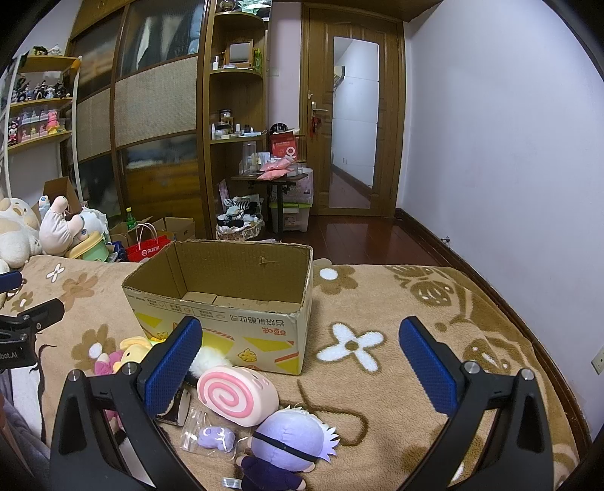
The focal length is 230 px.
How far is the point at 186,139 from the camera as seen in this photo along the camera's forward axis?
1.208m

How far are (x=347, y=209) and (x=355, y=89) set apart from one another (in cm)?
109.2

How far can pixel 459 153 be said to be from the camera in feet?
3.743

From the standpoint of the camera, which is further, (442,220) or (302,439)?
(442,220)

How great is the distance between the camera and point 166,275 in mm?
344

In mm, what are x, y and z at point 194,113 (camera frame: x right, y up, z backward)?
(-606, 786, -1060)

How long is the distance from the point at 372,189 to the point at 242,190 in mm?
1138

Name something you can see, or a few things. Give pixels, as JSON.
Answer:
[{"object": "clear bag", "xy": [211, 438]}]

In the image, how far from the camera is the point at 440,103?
119.9cm

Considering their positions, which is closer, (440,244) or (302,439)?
(302,439)

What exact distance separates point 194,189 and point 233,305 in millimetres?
1193

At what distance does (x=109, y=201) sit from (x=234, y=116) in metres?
1.174

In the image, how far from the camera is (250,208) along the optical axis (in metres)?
1.427

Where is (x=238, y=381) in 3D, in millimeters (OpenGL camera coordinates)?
(-60, -125, -193)

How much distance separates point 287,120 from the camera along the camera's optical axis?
1.640 m

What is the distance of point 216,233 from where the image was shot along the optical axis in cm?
131.7

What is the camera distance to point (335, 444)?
0.161 m

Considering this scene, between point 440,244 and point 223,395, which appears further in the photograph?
point 440,244
